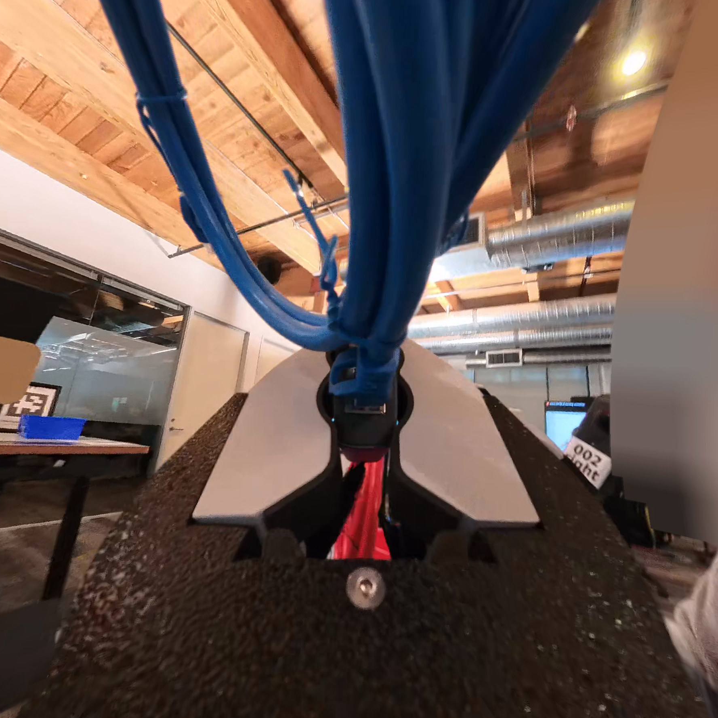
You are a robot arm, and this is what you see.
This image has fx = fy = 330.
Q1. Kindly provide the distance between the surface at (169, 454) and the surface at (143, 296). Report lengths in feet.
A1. Roughly 6.1ft in a straight line.

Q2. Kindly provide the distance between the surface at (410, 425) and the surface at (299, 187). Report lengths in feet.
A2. Roughly 11.9ft in a straight line.

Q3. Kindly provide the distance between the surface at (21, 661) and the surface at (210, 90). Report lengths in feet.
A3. Roughly 10.8ft in a straight line.

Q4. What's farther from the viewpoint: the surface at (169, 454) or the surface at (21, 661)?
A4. It's the surface at (169, 454).

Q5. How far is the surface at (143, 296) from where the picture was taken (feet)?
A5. It's about 12.3ft away.

